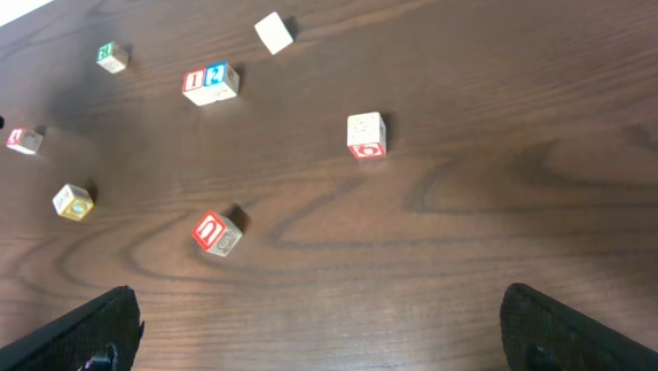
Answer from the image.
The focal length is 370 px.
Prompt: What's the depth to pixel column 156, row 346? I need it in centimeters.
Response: 36.6 cm

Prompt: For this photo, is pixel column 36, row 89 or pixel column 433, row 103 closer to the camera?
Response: pixel column 433, row 103

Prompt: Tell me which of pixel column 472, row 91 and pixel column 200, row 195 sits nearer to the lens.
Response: pixel column 472, row 91

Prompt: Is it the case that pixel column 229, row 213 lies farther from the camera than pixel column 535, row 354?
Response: yes

